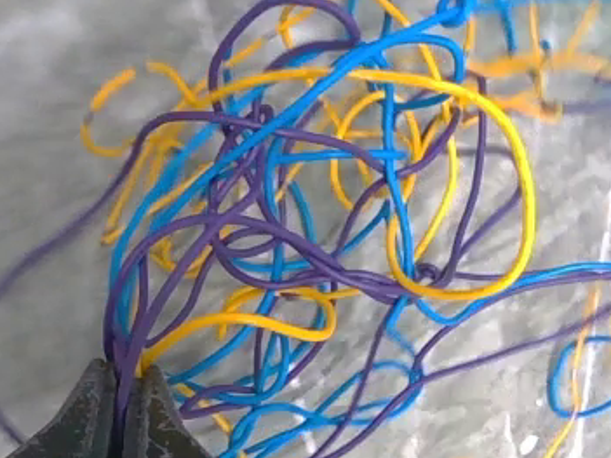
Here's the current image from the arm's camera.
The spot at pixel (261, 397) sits 21cm from the camera.
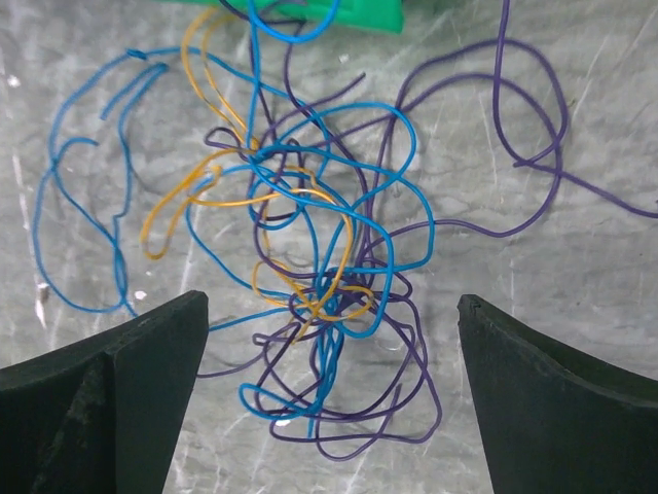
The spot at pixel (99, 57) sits 24cm from the camera.
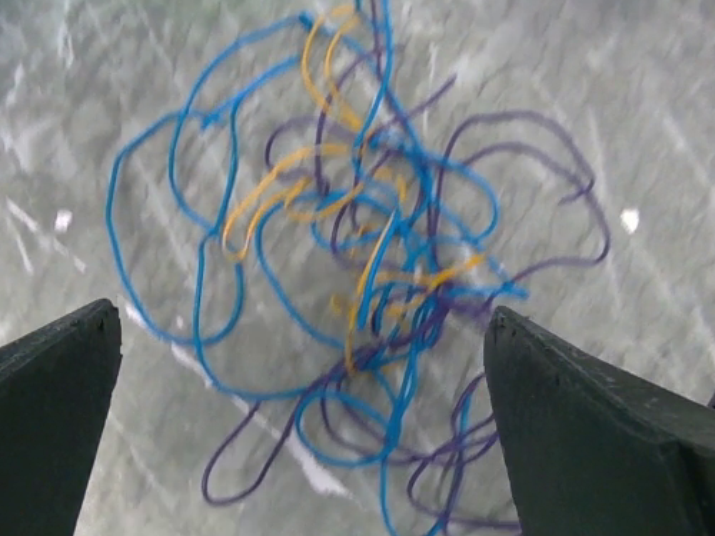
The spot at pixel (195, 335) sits 24cm from the camera.
